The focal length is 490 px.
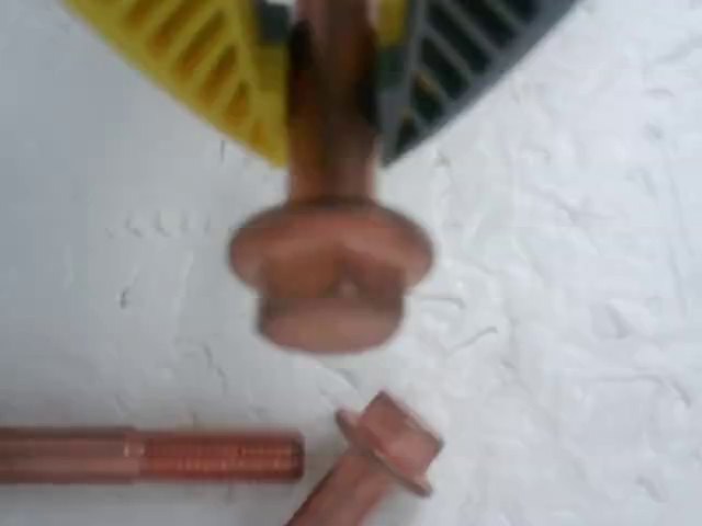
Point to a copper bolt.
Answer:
(329, 274)

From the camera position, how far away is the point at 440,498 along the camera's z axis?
0.208 meters
